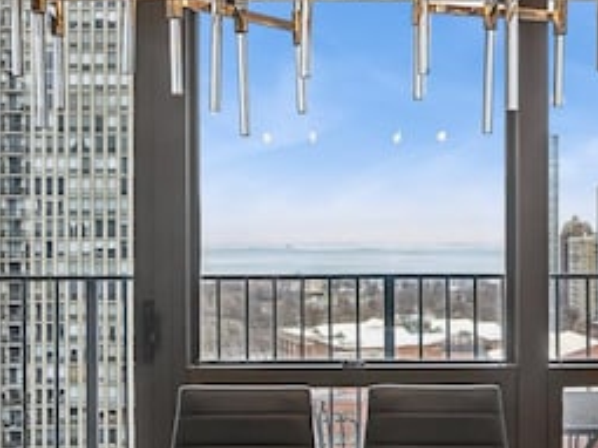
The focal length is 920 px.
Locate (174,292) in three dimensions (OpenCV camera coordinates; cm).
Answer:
(-41, 23, 310)

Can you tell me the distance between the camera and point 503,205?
3.14 metres

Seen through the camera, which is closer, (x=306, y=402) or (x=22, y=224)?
(x=306, y=402)

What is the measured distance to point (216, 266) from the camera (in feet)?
10.6

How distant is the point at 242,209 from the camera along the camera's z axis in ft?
10.7

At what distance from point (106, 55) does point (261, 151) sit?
24.9 inches

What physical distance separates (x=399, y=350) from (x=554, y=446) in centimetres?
62

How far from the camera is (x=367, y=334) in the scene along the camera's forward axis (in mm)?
3268

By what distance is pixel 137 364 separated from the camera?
3107 millimetres

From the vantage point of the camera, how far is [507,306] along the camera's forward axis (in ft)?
10.2

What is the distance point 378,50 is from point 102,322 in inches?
64.5

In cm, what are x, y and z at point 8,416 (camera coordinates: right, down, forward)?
(-124, 83, 400)

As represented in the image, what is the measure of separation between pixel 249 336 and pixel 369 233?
0.56 m

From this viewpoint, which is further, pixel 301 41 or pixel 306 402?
pixel 306 402

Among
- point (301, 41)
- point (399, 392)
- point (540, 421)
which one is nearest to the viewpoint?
point (301, 41)

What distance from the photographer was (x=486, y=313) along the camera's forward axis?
3173mm

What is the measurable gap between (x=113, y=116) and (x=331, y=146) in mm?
767

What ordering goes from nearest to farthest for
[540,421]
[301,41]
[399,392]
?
[301,41] → [399,392] → [540,421]

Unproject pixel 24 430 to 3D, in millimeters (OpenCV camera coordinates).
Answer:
(-1182, 896, 4037)

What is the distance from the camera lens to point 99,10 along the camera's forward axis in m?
3.00

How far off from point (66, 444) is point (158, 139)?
1.59 metres

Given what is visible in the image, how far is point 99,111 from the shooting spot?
327cm

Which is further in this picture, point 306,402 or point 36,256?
point 36,256
